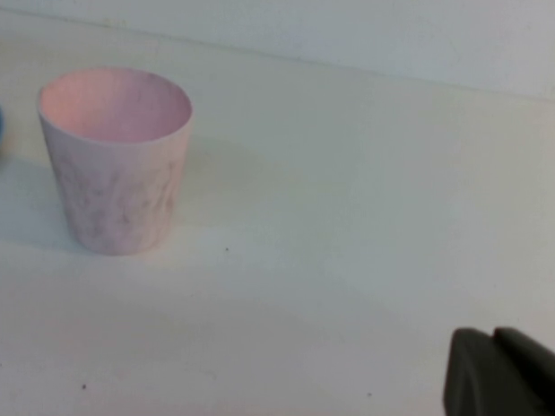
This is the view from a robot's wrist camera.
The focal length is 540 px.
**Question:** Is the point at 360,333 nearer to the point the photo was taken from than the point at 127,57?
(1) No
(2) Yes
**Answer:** 2

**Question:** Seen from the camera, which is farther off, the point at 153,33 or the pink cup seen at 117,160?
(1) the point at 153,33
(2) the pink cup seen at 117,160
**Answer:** 1

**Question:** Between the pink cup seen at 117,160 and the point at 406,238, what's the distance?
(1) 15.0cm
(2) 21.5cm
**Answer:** 2

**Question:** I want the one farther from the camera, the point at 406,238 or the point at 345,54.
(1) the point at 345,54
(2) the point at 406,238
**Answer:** 1

